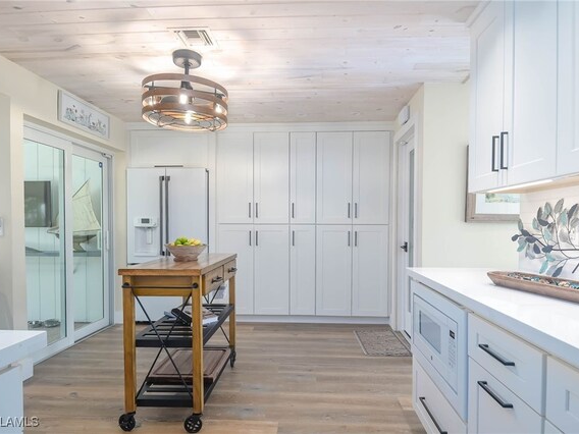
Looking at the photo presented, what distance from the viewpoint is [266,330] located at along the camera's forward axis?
393 centimetres

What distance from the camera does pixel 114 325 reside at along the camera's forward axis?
4.15 m

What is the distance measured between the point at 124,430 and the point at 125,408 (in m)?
0.13

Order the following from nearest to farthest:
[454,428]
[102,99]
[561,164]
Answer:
[561,164], [454,428], [102,99]

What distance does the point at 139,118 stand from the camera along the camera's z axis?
13.4 feet

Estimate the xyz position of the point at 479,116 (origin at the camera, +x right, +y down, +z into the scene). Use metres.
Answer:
(1.06, -0.56, 1.88)

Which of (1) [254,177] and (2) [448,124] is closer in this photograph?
(2) [448,124]

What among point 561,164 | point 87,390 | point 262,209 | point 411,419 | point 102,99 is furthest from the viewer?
point 262,209

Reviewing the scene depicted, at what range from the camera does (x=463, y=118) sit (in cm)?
283

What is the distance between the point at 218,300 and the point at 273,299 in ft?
2.18

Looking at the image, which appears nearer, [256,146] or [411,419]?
[411,419]

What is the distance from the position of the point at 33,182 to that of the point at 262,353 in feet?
8.49

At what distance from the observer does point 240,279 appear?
4217 mm

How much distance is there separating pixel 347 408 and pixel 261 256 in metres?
2.19

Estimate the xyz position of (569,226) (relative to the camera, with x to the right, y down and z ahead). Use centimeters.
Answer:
(136, 5, 163)

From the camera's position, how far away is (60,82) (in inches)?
116

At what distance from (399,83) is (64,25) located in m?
2.46

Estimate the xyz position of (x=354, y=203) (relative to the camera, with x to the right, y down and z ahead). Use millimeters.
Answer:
(784, -166, 4094)

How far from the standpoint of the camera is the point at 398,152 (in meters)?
3.97

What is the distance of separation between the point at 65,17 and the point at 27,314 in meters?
2.31

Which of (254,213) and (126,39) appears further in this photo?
(254,213)

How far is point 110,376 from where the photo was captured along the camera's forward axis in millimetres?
2796

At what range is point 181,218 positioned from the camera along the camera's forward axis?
404 centimetres
